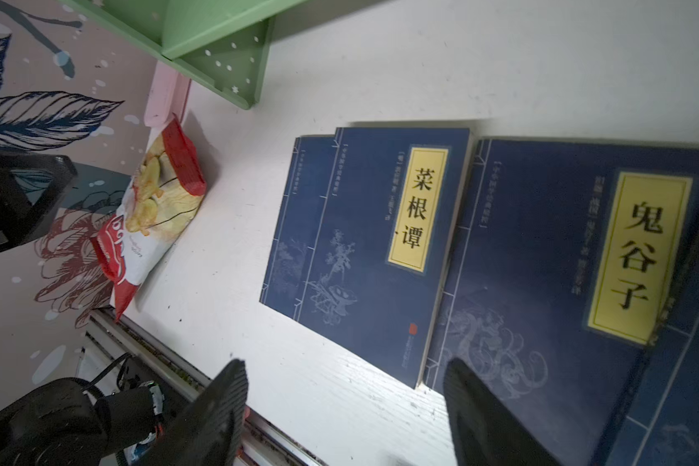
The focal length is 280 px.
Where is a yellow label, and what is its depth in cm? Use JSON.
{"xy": [651, 198], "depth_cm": 16.4}
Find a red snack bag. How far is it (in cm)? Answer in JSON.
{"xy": [161, 202], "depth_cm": 39.9}
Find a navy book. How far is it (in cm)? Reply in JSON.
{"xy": [578, 221], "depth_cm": 18.0}
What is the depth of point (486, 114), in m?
0.23
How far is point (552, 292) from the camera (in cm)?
18.2
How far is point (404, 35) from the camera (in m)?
0.29
